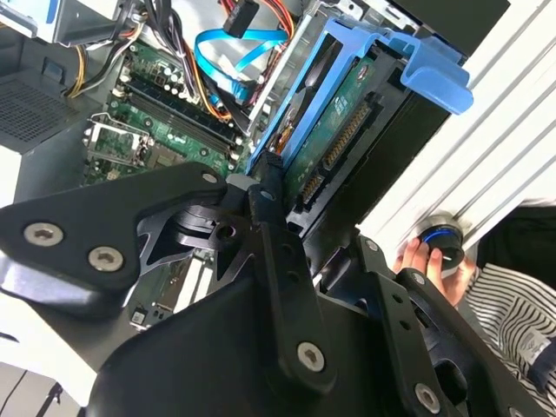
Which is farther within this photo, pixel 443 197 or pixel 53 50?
pixel 443 197

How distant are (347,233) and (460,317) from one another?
0.150ft

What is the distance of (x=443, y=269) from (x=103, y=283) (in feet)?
1.61

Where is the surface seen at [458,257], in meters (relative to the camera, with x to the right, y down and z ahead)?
(0.250, 0.070, 0.470)

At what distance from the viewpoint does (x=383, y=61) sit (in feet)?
0.36

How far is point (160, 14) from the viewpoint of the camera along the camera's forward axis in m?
0.28

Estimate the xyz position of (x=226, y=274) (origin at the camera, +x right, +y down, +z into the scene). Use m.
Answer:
(-0.015, 0.020, 0.103)

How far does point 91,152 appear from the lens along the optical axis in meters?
0.42

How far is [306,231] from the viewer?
0.13 metres

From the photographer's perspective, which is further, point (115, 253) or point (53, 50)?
point (53, 50)

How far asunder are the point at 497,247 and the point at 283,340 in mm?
845

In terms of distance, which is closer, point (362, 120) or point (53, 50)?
point (362, 120)

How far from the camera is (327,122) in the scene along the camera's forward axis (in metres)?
0.13

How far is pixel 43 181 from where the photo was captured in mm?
363

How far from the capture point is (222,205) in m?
0.11

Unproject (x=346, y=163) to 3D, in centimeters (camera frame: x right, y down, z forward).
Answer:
(2.4, -1.5, 12.0)

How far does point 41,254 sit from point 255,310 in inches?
1.69

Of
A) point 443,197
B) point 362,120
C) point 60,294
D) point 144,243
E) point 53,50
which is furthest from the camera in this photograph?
point 443,197

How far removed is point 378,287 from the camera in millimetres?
95

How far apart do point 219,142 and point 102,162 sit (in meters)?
0.16

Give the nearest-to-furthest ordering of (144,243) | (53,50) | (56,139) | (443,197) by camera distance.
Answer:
(144,243) < (56,139) < (53,50) < (443,197)

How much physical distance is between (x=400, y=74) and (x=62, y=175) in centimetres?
41.8

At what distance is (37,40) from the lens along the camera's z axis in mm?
382
